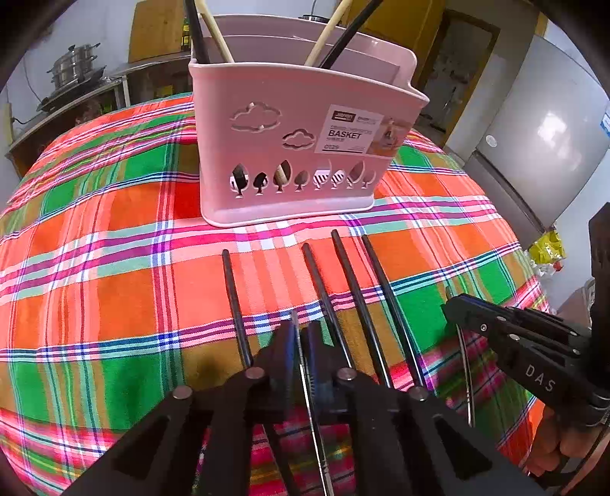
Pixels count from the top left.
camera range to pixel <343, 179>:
162 mm.
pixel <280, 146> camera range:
121 mm.
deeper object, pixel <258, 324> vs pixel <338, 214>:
Pixel <338, 214>.
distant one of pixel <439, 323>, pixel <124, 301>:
Pixel <439, 323>.
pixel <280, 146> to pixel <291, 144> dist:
6 mm.
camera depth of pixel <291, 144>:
122 mm.
